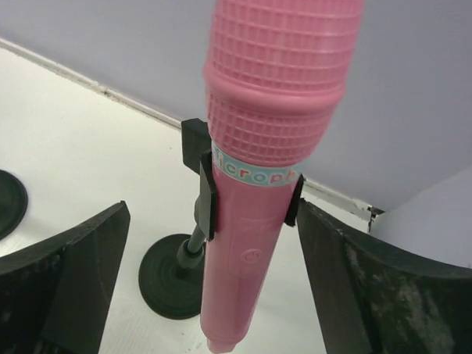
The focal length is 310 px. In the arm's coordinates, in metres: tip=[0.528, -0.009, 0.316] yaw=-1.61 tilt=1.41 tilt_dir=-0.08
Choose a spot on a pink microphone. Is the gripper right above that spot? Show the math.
Pink microphone: at (284, 34)
Where the gripper would land: (212, 209)
Offset right in the image ~ 0.002 m
Offset up in the image ~ 0.011 m
Image right, in the arm's axes = (cos(yaw), sin(yaw)) = (cos(-1.61), sin(-1.61)) = (-0.039, -0.999)
Image up, in the arm's axes = (-sin(yaw), cos(yaw)) = (0.999, -0.039)
Move = offset right * image right + offset up * image up = 0.002 * (-0.039, -0.999) + 0.011 * (0.999, -0.039) = (0.011, -0.002) m
Goal = tip + move = (0.528, -0.009) + (0.011, -0.002) = (0.539, -0.011) m
Length of the move = sqrt(0.011**2 + (-0.002)**2) = 0.011 m
Lined up (within 0.02 m)? 0.011 < 0.02, so yes
